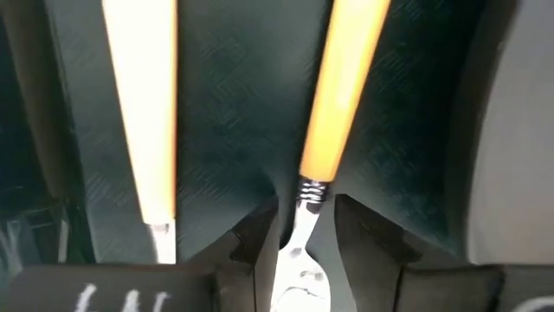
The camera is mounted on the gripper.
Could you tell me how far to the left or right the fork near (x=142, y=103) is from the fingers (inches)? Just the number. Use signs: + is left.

+2.0

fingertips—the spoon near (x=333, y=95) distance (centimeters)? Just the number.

4.4

